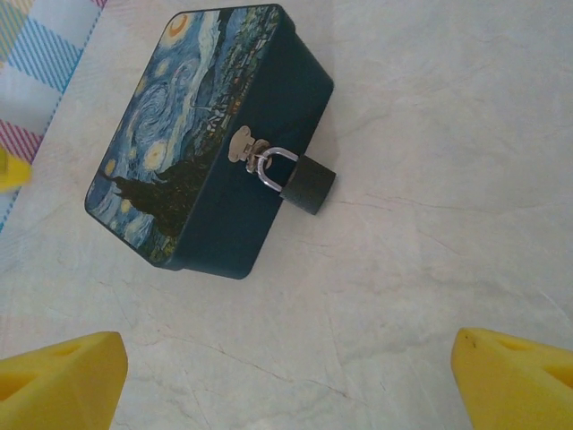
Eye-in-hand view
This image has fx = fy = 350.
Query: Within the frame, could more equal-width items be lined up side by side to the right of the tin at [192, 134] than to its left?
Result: yes
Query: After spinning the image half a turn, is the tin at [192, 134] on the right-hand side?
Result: yes
